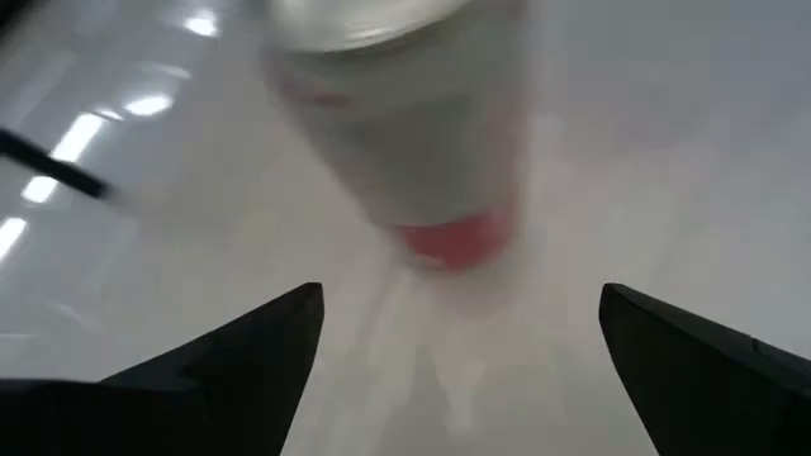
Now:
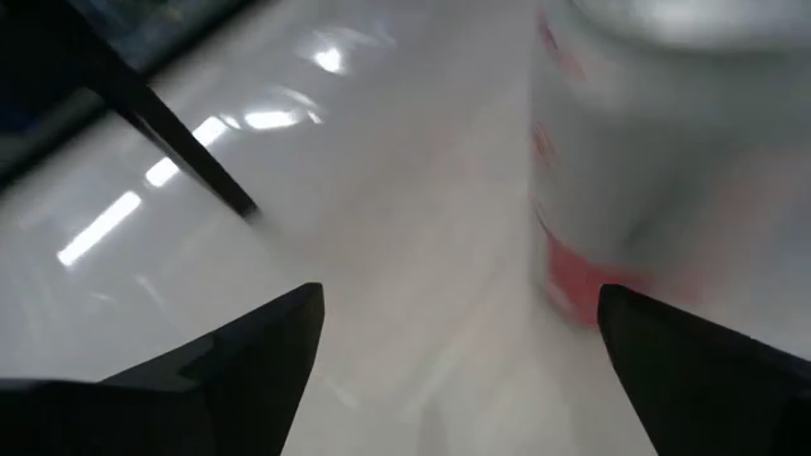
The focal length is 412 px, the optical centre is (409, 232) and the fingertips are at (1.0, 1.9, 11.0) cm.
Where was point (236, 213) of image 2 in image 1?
[91, 197]
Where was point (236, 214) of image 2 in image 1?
[92, 198]
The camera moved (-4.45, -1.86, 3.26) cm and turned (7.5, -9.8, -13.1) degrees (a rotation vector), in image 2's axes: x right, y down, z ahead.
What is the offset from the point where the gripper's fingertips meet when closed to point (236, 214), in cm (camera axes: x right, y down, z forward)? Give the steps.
Match in image 1: (92, 198)
Lens distortion: too large to triangulate
Estimated depth ≈ 24.8 cm
Right of the camera = (x − centre x) × depth / focal length = (236 − 409) × 24.8 / 412 = -10.4 cm
Down from the camera = (y − centre y) × depth / focal length = (214 − 232) × 24.8 / 412 = -1.1 cm
From the fingertips = (right, down, depth) − fingertips = (-10.4, -1.1, 24.8) − (1.0, 1.9, 11.0) = (-11.4, -3.0, 13.8) cm
Would the fingertips close on that exact spot? no
